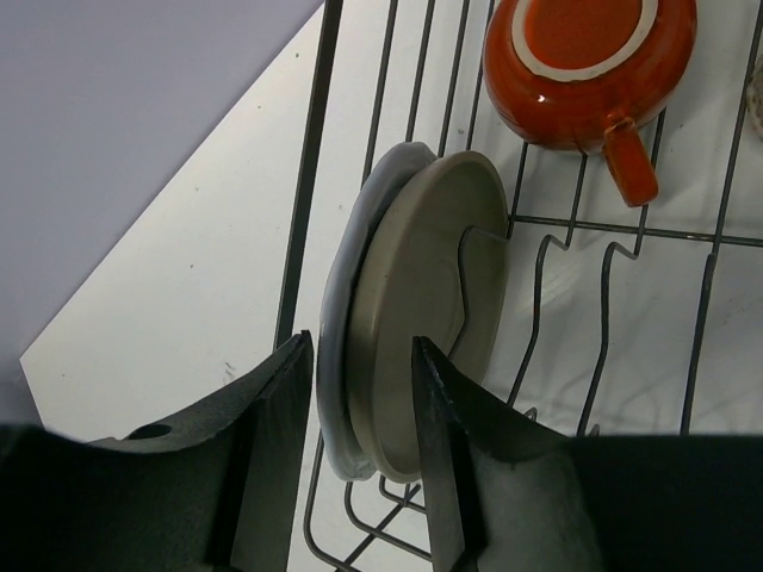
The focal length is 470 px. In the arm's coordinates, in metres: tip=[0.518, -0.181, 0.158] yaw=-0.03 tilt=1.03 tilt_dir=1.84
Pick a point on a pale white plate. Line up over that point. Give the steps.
Pale white plate: pixel (340, 346)
Going straight down, the gripper lands at: (361, 344)
Offset right in the image: about -0.004 m
Offset up in the image: about -0.001 m
Image right, in the arm's axes = (cos(yaw), sin(yaw)) = (cos(-0.03), sin(-0.03)) = (1.000, -0.030)
Image up, in the arm's axes = (-sin(yaw), cos(yaw)) = (0.030, 1.000)
Move = offset right * image right + offset up * image up = -0.004 * (1.000, -0.030) + (-0.001) * (0.030, 1.000) = (-0.004, -0.001) m
New position = tip + move = (0.518, -0.181) + (-0.004, -0.001) = (0.514, -0.182) m
Length of the move = sqrt((-0.004)^2 + (-0.001)^2) = 0.004 m
Lined up already (within 0.02 m)? 0.004 < 0.02, so yes
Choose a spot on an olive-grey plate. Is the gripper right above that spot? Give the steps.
Olive-grey plate: pixel (428, 310)
Going straight down, the gripper lands at: (361, 344)
Offset right in the image: about 0.002 m
Offset up in the image: about 0.012 m
Image right, in the arm's axes = (cos(yaw), sin(yaw)) = (cos(-0.03), sin(-0.03)) = (1.000, -0.030)
Image up, in the arm's axes = (-sin(yaw), cos(yaw)) = (0.030, 1.000)
Move = offset right * image right + offset up * image up = 0.002 * (1.000, -0.030) + 0.012 * (0.030, 1.000) = (0.002, 0.012) m
New position = tip + move = (0.518, -0.181) + (0.002, 0.012) = (0.520, -0.169) m
Length of the move = sqrt(0.002^2 + 0.012^2) = 0.012 m
Lined up (within 0.02 m)? 0.012 < 0.02, so yes
